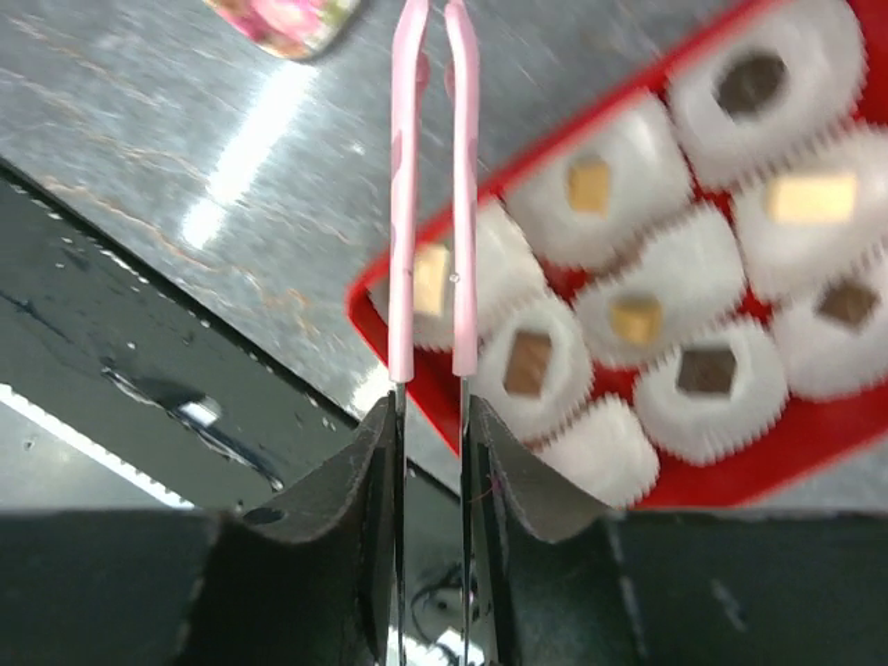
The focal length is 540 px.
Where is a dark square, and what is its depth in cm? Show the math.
Position in the image: (708, 368)
Edges: (706, 347), (706, 394)
Span in the image = 394 - 347 = 47 px
Real span ~ 2.6 cm
Distance from the camera = focal length * real span / span in the image = 540 * 2.6 / 47 = 29.9 cm
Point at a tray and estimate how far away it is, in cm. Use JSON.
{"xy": [812, 436], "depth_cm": 27.4}
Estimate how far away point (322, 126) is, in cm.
27.0
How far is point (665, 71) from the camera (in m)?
0.20
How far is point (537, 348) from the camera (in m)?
0.29
